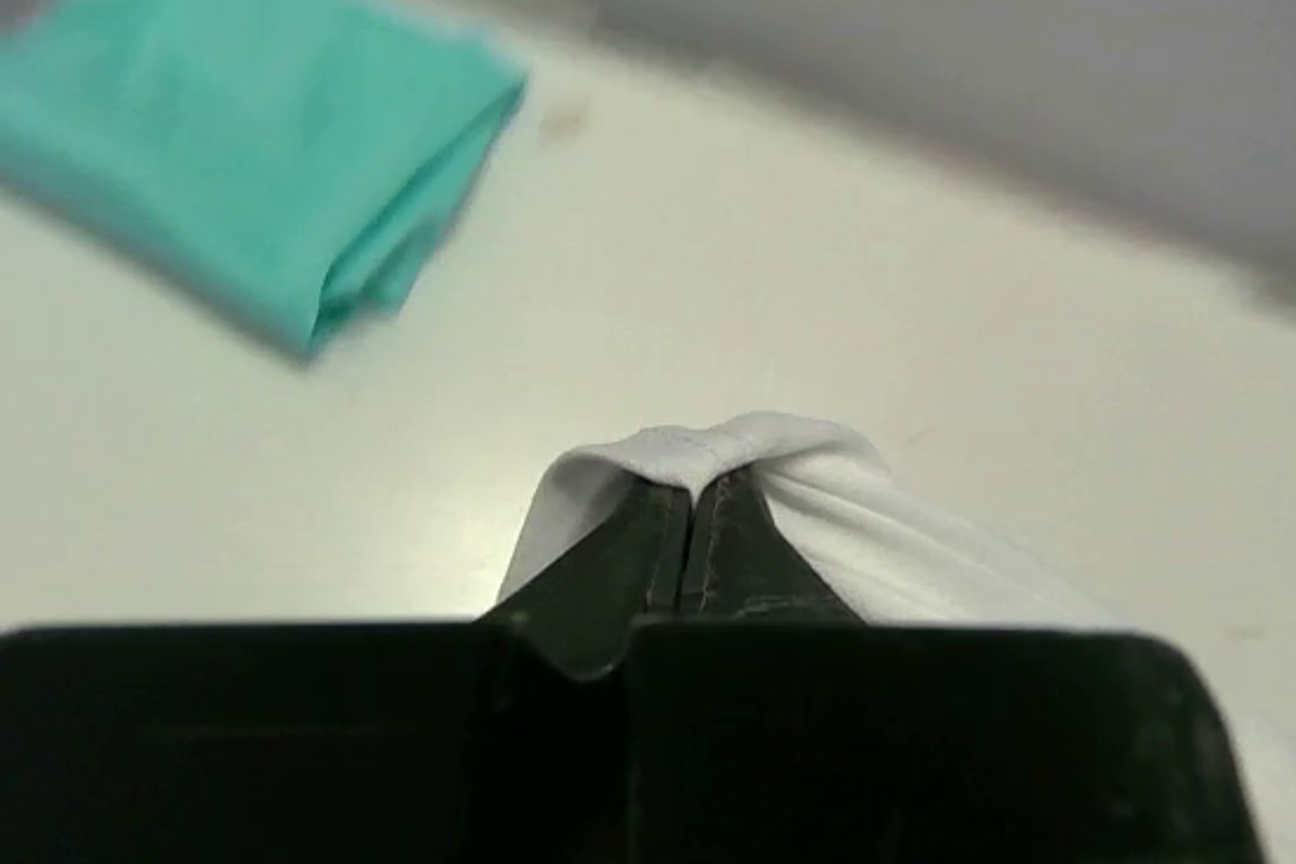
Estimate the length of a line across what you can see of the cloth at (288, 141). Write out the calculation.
Physical size ≈ 21.6 cm
Edges: (51, 5), (442, 230)
Apparent size = √((442 - 51)² + (230 - 5)²) = 451 px
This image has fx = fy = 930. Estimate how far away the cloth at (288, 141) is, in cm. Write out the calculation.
Distance = focal length · physical size / apparent size = 930 · 21.6 / 451 = 44.5 cm
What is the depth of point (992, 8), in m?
0.487
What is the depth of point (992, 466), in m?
0.496
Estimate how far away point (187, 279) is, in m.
0.424
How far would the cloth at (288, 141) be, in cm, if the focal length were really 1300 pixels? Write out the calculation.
Distance = focal length · physical size / apparent size = 1300 · 21.6 / 451 = 62.3 cm
